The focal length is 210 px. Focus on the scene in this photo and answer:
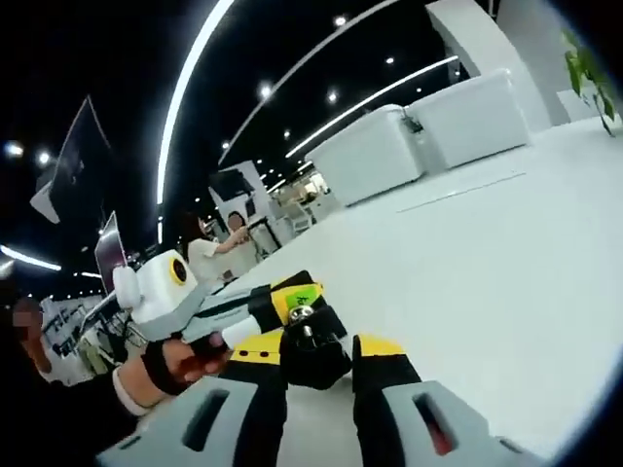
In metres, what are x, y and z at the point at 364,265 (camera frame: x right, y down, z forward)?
(0.057, 0.039, 0.255)

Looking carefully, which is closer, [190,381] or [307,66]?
[190,381]

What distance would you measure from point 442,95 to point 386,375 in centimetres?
66.9

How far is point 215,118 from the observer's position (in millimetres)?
2712

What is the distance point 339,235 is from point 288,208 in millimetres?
2936

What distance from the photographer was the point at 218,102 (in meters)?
2.408

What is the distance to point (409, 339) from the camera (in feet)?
0.363

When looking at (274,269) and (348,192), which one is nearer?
(274,269)

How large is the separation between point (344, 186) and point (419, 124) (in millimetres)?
385

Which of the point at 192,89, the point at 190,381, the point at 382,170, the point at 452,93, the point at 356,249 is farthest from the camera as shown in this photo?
the point at 192,89

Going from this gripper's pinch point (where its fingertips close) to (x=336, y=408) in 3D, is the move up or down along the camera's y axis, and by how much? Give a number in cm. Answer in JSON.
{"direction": "down", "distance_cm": 4.2}

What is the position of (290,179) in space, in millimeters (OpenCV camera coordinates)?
(-711, -1332, 4807)

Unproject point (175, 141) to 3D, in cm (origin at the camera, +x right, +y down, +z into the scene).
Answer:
(-243.9, -157.4, 256.9)

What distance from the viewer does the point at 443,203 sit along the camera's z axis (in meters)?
0.305

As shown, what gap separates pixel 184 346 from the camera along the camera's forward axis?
0.129 metres

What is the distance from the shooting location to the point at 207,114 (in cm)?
250.5

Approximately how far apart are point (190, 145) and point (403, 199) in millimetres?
3860

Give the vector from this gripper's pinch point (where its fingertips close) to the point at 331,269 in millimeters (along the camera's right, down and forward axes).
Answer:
(5, -4, 165)

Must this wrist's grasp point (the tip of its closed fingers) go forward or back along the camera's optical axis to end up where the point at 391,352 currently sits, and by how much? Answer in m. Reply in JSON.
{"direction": "back", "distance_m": 0.050}

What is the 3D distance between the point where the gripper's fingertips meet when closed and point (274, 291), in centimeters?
7.5

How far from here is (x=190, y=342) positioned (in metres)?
0.129

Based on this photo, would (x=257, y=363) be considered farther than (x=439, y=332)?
No

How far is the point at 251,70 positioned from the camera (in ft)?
6.920

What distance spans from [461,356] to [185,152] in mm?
4225

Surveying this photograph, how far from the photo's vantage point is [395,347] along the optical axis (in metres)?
0.081

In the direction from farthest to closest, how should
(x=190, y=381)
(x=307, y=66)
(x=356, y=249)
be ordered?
(x=307, y=66) → (x=356, y=249) → (x=190, y=381)

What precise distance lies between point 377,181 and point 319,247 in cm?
41.0
